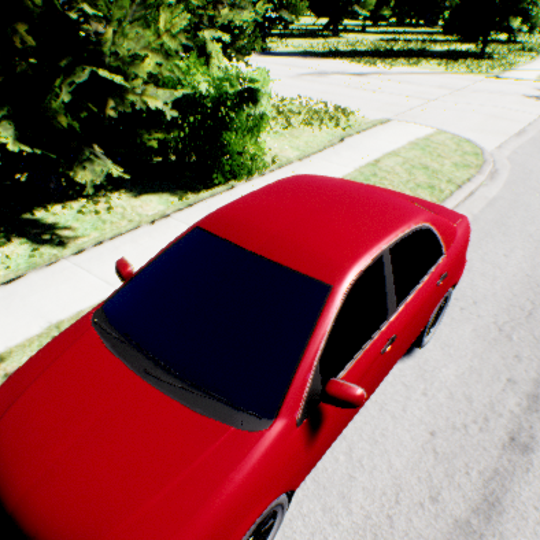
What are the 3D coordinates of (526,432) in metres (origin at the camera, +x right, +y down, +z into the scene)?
(2.23, 1.43, 3.81)

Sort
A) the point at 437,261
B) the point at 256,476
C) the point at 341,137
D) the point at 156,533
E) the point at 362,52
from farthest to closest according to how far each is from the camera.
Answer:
the point at 362,52, the point at 341,137, the point at 437,261, the point at 256,476, the point at 156,533

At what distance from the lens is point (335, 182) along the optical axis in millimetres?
4143

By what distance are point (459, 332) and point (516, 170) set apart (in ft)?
20.6

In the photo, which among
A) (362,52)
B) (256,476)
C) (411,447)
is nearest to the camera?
(256,476)

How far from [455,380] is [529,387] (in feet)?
2.28

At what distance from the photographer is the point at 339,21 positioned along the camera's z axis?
104ft

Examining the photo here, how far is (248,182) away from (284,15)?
1986 cm

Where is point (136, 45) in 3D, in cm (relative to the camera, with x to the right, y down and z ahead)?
(-172, -281, 580)

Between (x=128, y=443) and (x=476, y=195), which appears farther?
(x=476, y=195)

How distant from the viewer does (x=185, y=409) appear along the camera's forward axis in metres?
2.45

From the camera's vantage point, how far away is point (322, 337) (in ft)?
8.81

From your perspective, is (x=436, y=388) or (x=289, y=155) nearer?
(x=436, y=388)

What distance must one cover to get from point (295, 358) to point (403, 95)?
1578cm

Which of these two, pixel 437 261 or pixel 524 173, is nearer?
pixel 437 261

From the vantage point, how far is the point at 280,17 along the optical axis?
24.7m

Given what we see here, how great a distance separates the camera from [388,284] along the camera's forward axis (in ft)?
10.9

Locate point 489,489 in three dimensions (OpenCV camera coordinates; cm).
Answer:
(168, 170, 331)

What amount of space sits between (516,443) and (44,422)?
3.68 metres

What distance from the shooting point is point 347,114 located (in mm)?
13341

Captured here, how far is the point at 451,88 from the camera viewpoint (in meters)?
17.7

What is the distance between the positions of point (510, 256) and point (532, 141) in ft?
21.9

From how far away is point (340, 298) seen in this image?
2839mm
